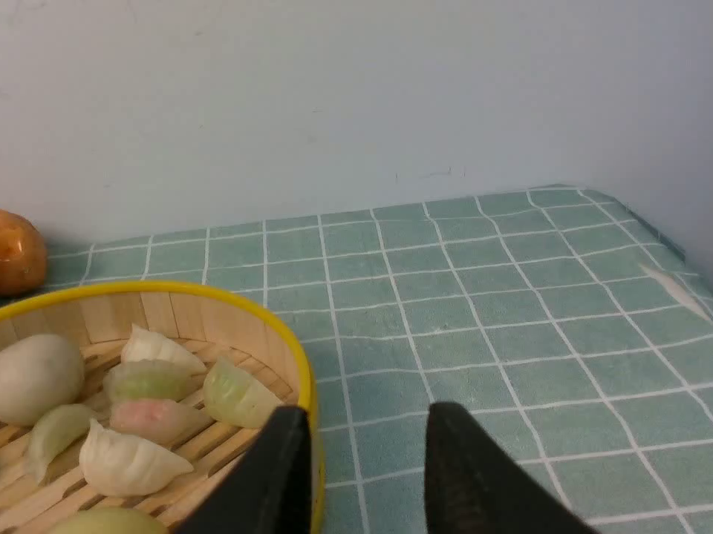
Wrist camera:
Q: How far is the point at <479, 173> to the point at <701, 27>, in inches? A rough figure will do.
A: 8 inches
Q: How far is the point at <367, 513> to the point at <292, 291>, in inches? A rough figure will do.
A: 8 inches
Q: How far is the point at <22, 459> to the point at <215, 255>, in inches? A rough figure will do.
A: 10 inches
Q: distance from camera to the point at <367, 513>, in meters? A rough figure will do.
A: 0.32 meters
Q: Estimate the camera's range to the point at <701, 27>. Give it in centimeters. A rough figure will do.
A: 55 centimeters
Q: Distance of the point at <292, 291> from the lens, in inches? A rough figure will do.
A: 19 inches
